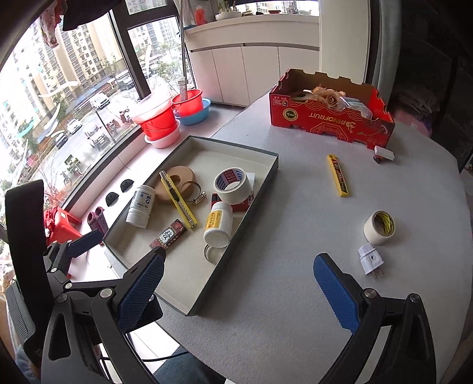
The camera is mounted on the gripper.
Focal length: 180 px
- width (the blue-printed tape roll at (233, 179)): 49 mm
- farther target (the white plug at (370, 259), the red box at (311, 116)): The red box
